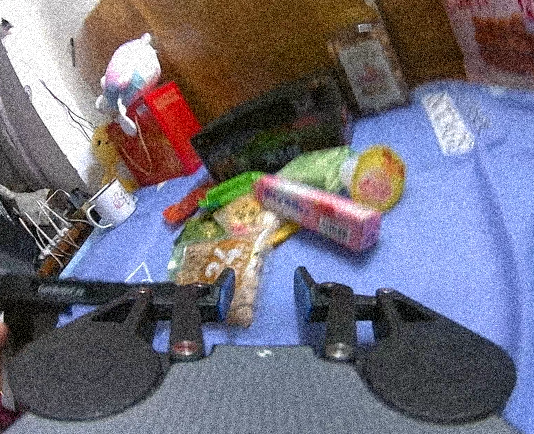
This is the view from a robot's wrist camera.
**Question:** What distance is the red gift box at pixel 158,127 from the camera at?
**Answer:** Approx. 44 cm.

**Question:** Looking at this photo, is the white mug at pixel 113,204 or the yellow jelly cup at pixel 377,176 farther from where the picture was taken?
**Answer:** The white mug.

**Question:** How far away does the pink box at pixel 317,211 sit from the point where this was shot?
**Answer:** Approx. 17 cm.

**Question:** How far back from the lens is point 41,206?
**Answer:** Approx. 63 cm.

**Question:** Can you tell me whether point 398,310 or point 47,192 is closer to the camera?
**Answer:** Point 398,310.

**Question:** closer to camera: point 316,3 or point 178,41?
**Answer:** Point 316,3.

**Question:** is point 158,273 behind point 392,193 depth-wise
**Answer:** Yep.

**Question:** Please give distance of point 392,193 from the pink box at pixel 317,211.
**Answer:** Approx. 6 cm.

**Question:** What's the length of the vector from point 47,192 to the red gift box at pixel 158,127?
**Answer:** Approx. 70 cm.

